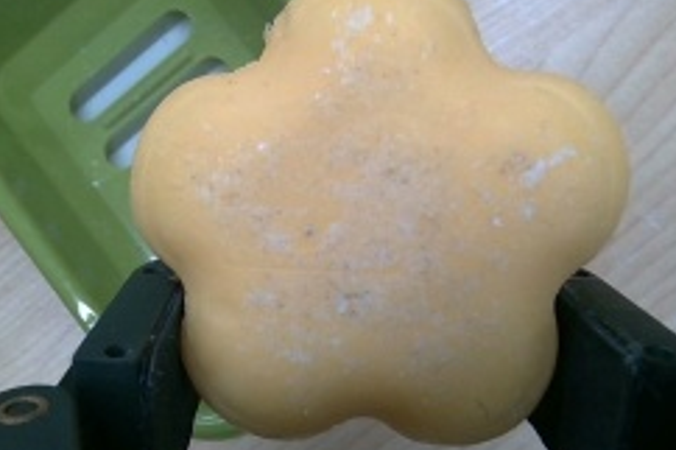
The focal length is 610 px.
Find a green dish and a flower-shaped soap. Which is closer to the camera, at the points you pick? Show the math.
Green dish: pixel (62, 46), depth ~ 16.2 cm
Flower-shaped soap: pixel (381, 183), depth ~ 7.4 cm
Comparison: 7.4 < 16.2
Answer: flower-shaped soap
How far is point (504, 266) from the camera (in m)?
0.075
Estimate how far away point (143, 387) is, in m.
0.072
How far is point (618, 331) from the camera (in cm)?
7.4
